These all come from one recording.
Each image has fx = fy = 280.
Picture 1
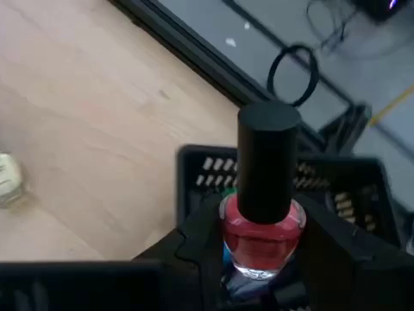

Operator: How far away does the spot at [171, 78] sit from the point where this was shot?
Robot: 25cm.
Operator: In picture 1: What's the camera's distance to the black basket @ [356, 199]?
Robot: 21cm.
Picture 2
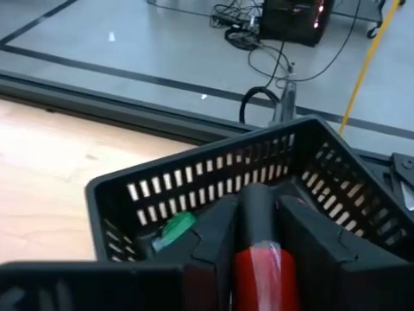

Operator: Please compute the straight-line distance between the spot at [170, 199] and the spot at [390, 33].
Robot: 282cm.
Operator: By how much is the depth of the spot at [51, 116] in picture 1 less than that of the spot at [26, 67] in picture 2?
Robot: 163cm.
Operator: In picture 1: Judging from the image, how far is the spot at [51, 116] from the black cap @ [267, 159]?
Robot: 19cm.
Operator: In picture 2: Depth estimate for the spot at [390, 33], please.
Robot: 225cm.
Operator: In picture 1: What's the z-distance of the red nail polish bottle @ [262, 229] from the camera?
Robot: 8cm.
